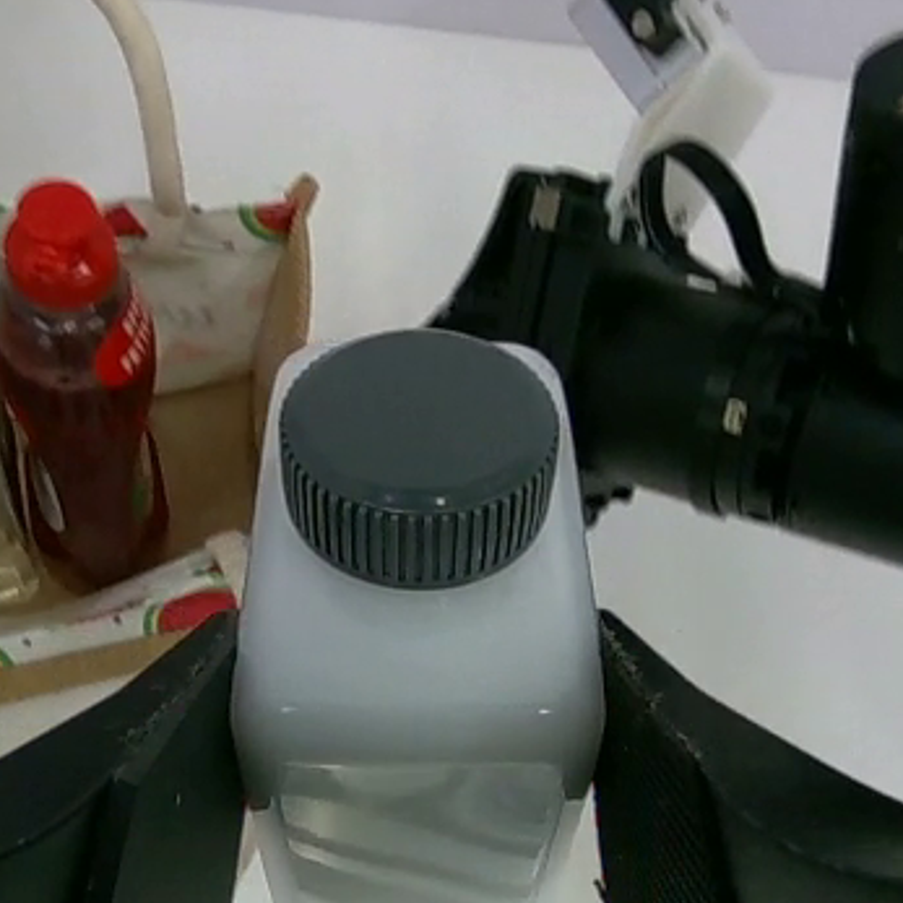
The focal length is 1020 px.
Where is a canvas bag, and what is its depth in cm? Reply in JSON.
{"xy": [227, 271], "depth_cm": 37.7}
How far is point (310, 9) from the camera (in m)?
0.593
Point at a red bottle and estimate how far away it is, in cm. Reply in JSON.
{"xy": [71, 334], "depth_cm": 28.9}
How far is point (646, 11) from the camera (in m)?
0.247
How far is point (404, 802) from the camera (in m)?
0.124
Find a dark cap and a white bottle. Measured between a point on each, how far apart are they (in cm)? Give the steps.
Dark cap: at (420, 438), depth: about 10.8 cm
White bottle: at (420, 649), depth: about 11.7 cm
Offset across the image: about 2.4 cm
Depth offset = 11.7 - 10.8 = 0.9 cm
Total distance = sqrt(offset across the image^2 + depth offset^2) = sqrt(2.4^2 + 0.9^2) = 2.6 cm
